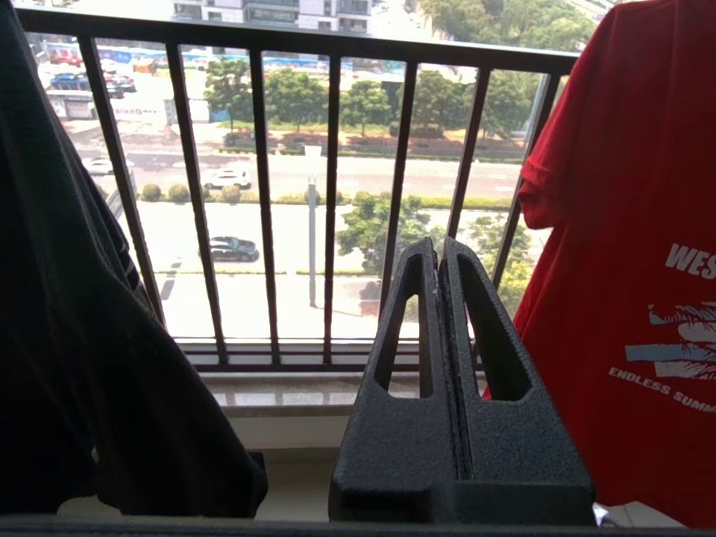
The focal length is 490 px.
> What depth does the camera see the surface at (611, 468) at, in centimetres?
about 63.1 cm
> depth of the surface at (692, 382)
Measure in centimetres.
about 52.7 cm
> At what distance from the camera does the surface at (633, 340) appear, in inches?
about 21.4 in
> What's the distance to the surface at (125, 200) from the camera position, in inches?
about 40.6 in
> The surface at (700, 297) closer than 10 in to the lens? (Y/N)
N
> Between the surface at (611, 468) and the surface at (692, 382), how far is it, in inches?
about 7.0 in
